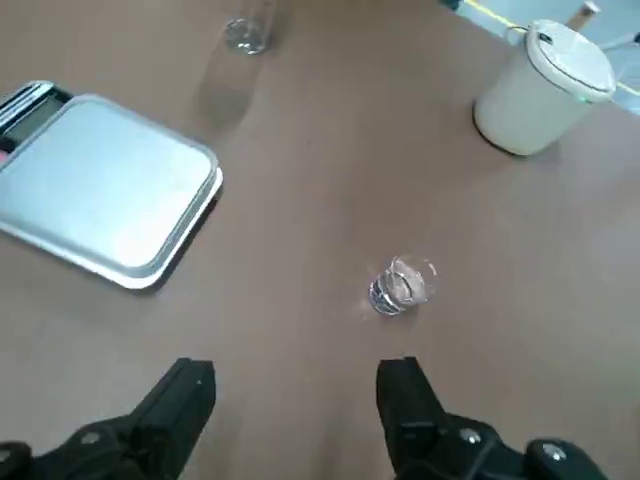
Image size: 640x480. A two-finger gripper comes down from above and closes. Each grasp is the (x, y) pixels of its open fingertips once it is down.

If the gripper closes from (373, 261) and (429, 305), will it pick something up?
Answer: Yes

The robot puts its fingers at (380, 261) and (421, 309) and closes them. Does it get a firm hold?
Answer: Yes

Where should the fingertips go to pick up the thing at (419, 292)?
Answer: [[379, 257], [422, 315]]

